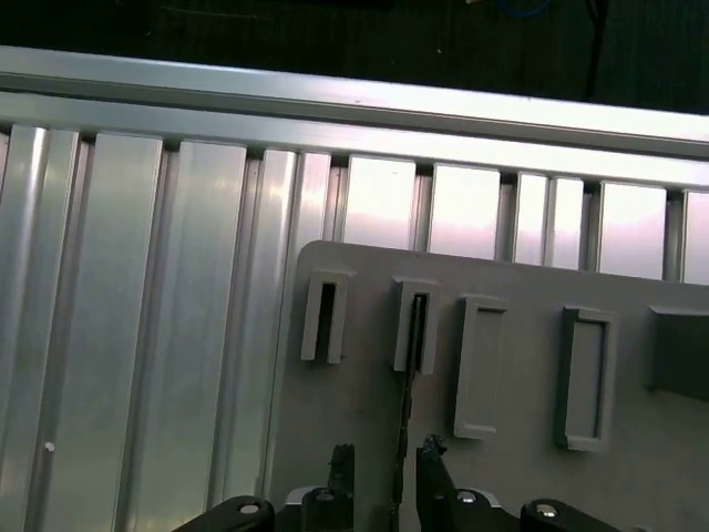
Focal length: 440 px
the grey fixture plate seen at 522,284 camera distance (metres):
0.19
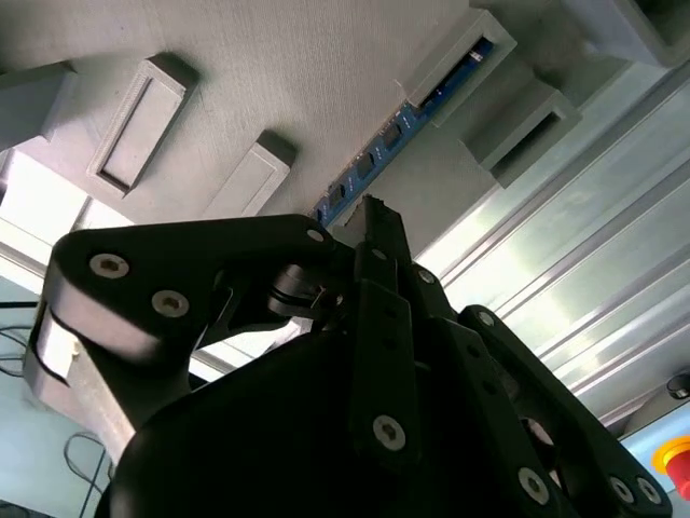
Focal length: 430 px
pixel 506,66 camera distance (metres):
0.16
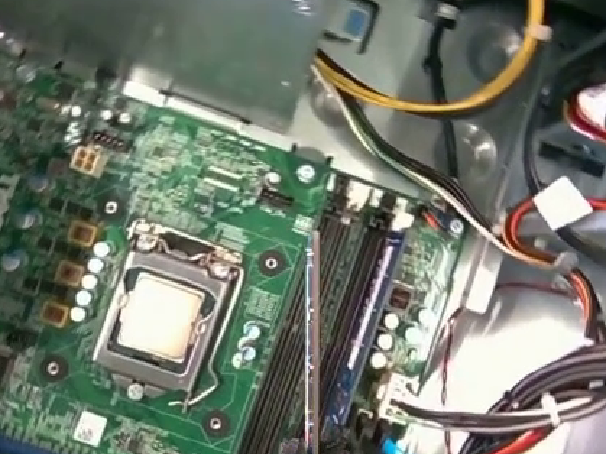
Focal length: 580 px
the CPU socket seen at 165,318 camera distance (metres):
0.25
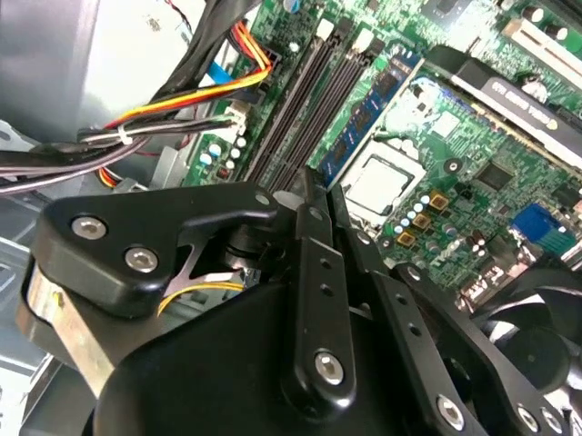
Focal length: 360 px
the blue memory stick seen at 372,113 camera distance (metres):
0.16
